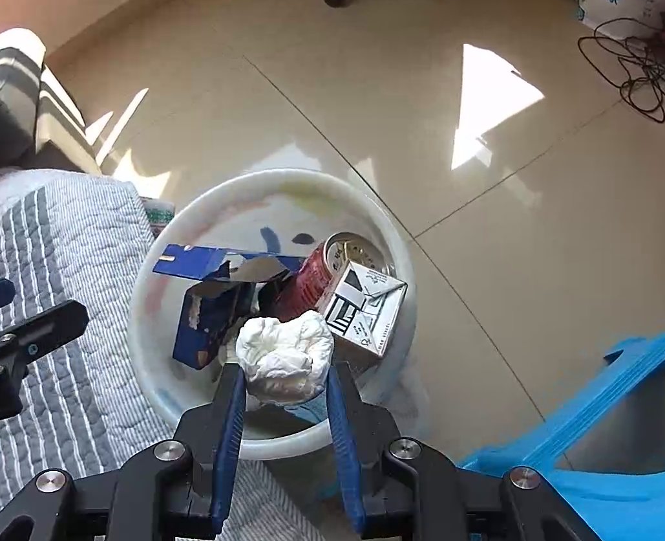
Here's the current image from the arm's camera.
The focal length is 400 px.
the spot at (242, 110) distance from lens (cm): 82.6
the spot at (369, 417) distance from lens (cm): 9.3
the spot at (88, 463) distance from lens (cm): 25.3
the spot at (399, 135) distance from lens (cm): 71.5
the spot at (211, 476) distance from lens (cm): 7.1
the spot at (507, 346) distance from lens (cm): 52.3
